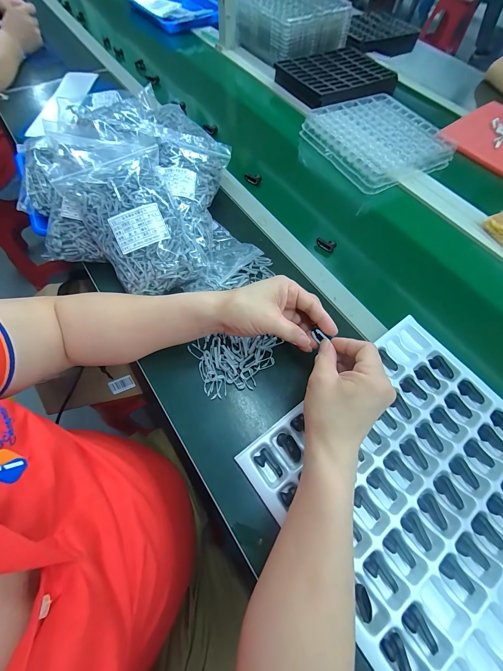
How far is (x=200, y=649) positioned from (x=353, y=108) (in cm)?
105.2

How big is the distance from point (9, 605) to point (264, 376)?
0.958 feet

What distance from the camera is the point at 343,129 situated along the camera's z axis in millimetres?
582

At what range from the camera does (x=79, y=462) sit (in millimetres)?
267

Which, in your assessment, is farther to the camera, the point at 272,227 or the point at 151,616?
the point at 272,227

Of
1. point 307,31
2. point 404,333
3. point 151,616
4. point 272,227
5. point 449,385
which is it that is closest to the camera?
point 151,616

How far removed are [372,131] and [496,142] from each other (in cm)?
31.1

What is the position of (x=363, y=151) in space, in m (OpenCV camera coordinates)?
(0.244, -0.402, 0.567)

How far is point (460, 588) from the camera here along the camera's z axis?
27.7cm

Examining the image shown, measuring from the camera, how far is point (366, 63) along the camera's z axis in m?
0.733

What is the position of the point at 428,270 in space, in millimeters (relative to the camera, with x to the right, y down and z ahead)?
(496, -182, 730)

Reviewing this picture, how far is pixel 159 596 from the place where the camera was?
0.291 metres

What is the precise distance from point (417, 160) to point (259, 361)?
1.840 ft

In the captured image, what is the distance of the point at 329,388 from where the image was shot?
257 mm

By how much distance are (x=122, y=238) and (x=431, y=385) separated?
18.79 inches

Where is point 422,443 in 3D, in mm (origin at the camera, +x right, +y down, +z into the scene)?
(215, 136, 327)

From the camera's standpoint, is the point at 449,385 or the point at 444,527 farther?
the point at 449,385

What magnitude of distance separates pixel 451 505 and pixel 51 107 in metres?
1.072

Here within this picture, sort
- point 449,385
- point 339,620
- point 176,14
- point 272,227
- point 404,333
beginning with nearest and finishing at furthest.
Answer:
point 339,620 < point 449,385 < point 404,333 < point 272,227 < point 176,14

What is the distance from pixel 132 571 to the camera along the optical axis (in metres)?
0.259

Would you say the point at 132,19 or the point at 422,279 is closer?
the point at 422,279

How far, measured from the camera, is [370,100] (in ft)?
2.076

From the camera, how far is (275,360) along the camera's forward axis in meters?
0.382
